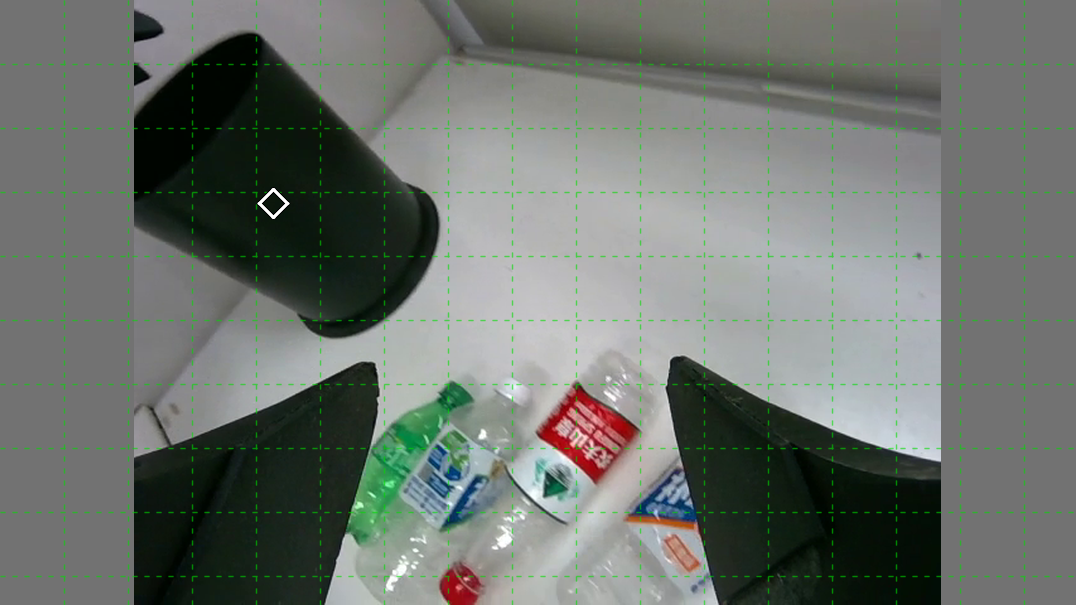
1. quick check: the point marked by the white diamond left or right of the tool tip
For the point marked by the white diamond, it's left.
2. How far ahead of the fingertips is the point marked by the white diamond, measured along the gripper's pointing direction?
Approx. 11.0 inches.
